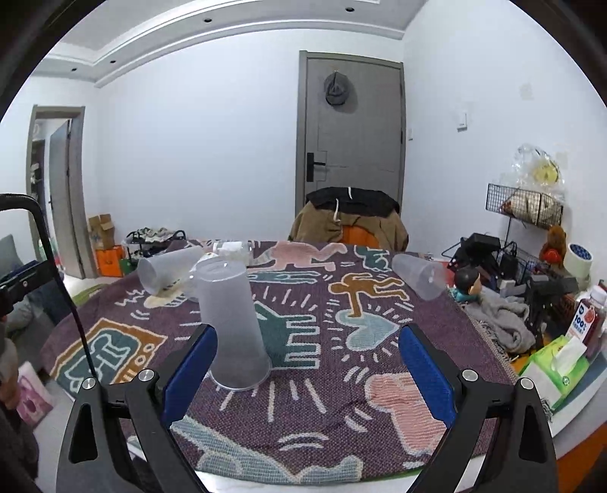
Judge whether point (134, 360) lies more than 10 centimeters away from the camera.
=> Yep.
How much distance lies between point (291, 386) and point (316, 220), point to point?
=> 101.2 centimeters.
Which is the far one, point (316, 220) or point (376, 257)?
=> Point (316, 220).
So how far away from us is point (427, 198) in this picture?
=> 136.3 centimeters.
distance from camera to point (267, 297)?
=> 46.5 centimeters.
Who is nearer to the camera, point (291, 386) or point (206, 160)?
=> Point (291, 386).
